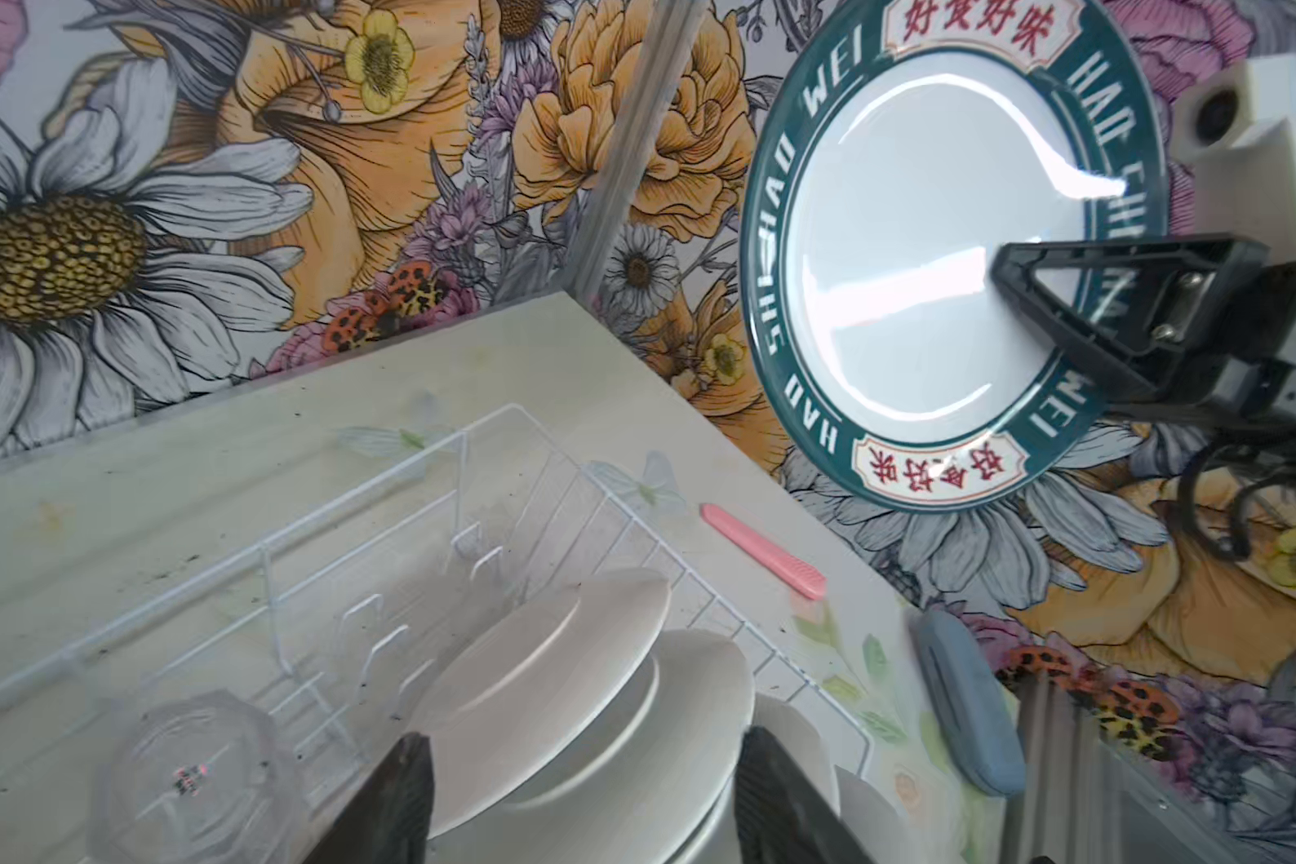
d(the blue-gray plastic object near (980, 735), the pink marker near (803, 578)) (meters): 0.19
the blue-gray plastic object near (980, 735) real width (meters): 0.07
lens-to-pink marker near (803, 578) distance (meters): 0.56
